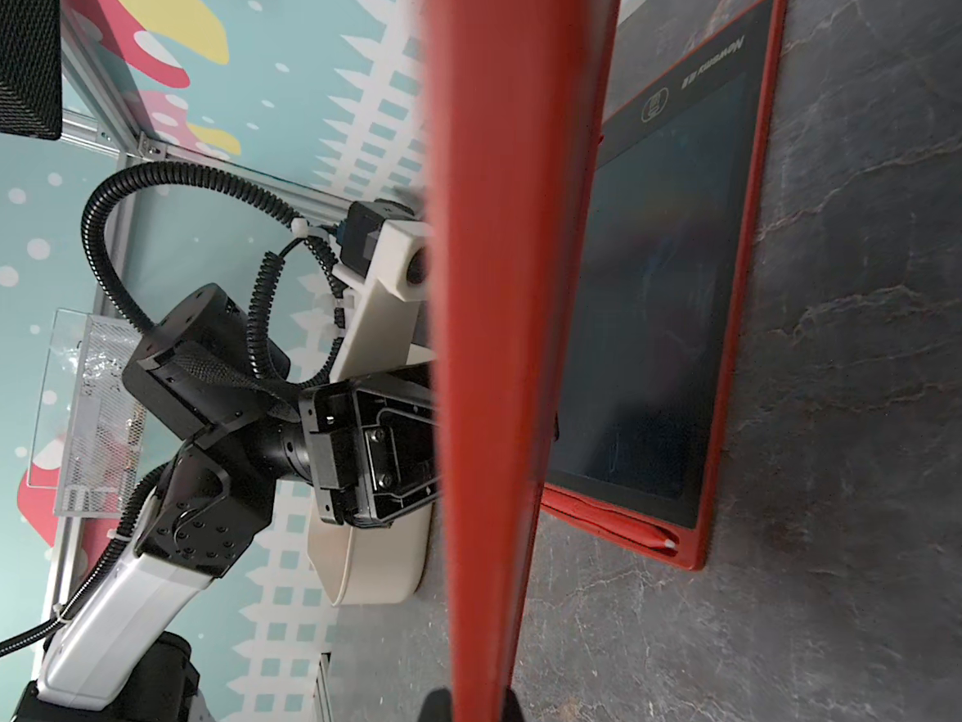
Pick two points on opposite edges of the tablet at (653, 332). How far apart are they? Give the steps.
Actual span ≈ 22.4 cm
Endpoints: (621, 543), (696, 49)
Span in the image = √((696 - 621)² + (543 - 49)²) = 500 px
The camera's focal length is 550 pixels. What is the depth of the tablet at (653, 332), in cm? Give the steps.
Depth = focal length × actual span / span in the image = 550 × 22.4 / 500 = 24.6 cm
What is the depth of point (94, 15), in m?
0.553
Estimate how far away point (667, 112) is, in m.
0.280
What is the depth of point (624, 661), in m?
0.251
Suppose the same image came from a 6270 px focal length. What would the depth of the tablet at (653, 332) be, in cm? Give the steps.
Depth = focal length × actual span / span in the image = 6270 × 22.4 / 500 = 280.9 cm
